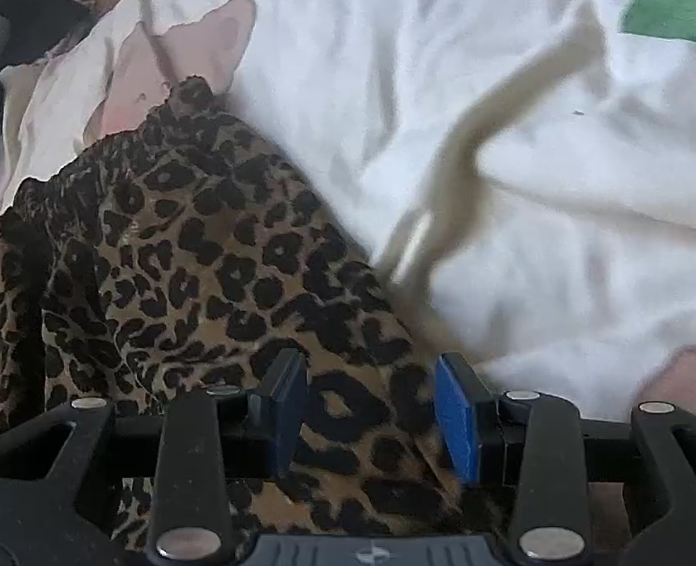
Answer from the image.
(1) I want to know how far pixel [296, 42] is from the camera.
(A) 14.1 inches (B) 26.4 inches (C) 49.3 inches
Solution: (A) 14.1 inches
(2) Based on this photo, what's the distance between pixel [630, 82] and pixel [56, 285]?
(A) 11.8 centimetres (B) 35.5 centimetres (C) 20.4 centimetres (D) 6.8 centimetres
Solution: (B) 35.5 centimetres
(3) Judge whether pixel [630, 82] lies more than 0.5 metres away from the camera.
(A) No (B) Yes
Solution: (A) No
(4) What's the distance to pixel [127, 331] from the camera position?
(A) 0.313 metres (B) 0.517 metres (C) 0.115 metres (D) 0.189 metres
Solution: (A) 0.313 metres
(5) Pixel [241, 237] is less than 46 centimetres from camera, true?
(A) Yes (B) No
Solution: (A) Yes
